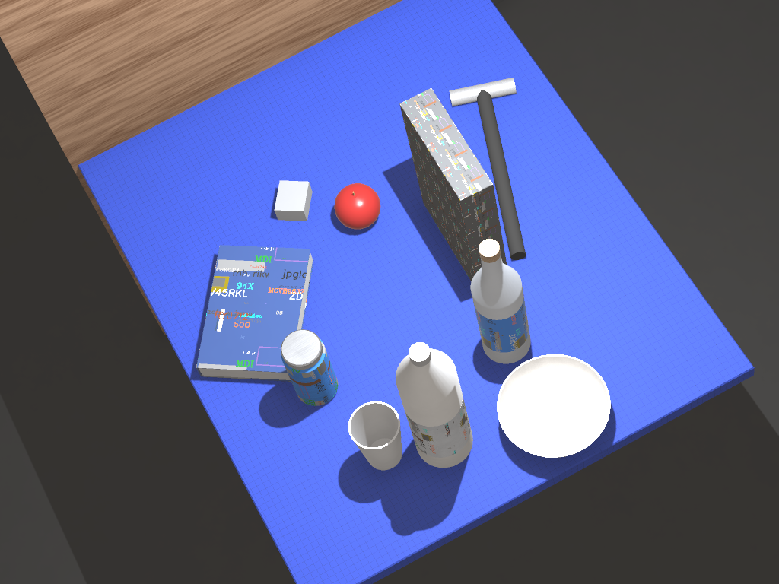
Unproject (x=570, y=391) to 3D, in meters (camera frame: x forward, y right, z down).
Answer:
(2.789, 0.278, 0.152)

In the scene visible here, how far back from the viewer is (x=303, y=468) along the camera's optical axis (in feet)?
9.18

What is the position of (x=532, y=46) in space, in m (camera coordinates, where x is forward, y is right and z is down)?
(3.892, 0.307, -0.525)

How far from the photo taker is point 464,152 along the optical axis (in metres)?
2.68

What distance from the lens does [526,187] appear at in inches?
117.28

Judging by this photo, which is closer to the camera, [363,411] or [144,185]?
[363,411]

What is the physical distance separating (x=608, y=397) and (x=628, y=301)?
195mm

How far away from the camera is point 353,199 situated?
2933 millimetres

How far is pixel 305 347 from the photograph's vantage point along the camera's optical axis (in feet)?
8.96

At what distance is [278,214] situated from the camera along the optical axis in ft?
9.84

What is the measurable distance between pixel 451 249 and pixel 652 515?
74.6 centimetres

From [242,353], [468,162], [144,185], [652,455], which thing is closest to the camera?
[468,162]

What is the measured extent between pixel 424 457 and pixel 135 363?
107.1cm

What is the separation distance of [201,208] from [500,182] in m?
0.51

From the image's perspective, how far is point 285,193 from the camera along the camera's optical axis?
300.0 centimetres

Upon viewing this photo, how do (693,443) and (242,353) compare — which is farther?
(693,443)

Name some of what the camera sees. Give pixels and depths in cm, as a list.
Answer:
- box (451, 180): 265.8 cm

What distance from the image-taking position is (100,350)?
3688 mm
